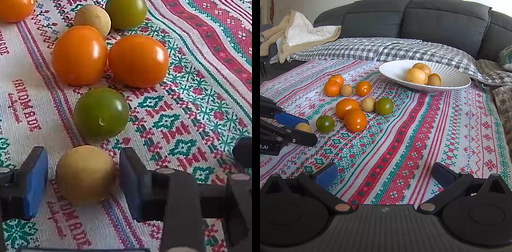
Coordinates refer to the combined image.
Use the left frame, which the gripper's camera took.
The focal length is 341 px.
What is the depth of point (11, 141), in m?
0.178
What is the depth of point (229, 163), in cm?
16.1
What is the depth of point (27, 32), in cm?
24.4
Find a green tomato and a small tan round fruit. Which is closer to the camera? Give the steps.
Green tomato: at (101, 113), depth ≈ 16.7 cm
Small tan round fruit: at (87, 173), depth ≈ 14.0 cm
Compare the depths: 14.0 < 16.7
Closer: small tan round fruit
